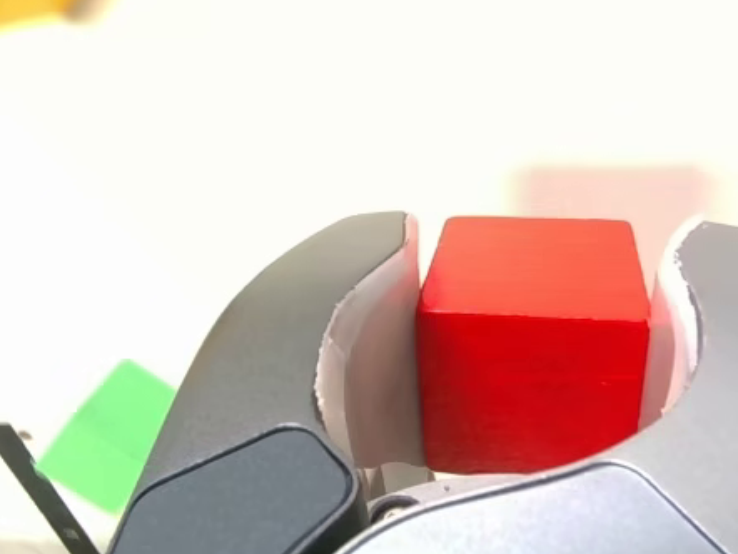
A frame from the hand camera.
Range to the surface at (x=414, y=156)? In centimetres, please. About 20.2cm
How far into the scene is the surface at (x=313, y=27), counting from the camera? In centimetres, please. About 18.9cm
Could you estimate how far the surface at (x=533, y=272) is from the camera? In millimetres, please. About 115mm
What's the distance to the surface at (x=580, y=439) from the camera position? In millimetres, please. About 113mm
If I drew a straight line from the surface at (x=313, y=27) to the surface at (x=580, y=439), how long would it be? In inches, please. About 5.4in
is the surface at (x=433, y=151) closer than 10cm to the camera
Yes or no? No
